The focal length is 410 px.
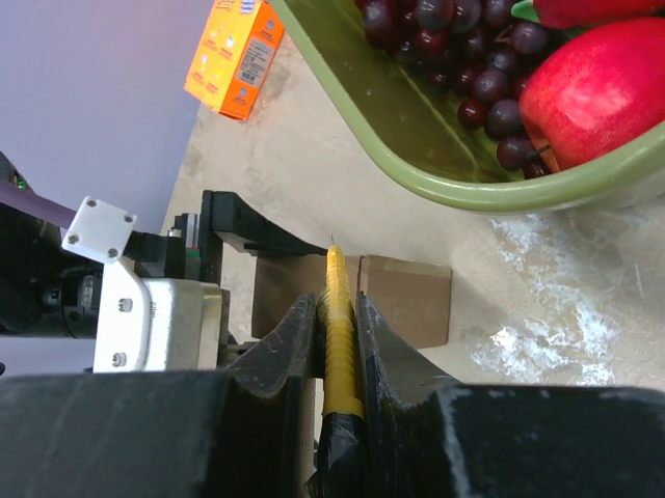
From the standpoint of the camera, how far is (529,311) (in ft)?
0.918

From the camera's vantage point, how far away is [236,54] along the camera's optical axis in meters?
0.467

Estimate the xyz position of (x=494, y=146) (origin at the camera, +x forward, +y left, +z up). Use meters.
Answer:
(0.266, -0.100, 0.071)

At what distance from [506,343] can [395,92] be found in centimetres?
18.7

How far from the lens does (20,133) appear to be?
505 millimetres

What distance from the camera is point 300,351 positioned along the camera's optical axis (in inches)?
3.79

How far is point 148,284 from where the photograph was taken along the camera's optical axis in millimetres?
151

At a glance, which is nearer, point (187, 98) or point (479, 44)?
point (479, 44)

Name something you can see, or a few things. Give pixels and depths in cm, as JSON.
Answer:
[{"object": "yellow ribbed cutter", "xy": [339, 301], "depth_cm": 13.8}]

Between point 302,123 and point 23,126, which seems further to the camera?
point 23,126

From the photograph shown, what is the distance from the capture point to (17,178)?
16.7cm

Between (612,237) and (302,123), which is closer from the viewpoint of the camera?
(612,237)

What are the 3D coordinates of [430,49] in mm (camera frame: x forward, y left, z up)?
(237, -53, 121)

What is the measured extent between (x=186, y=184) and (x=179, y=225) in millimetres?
435

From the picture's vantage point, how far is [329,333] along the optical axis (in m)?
0.118

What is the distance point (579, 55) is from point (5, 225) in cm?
25.6

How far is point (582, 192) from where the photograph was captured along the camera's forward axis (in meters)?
0.114

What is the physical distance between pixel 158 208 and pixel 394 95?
543mm
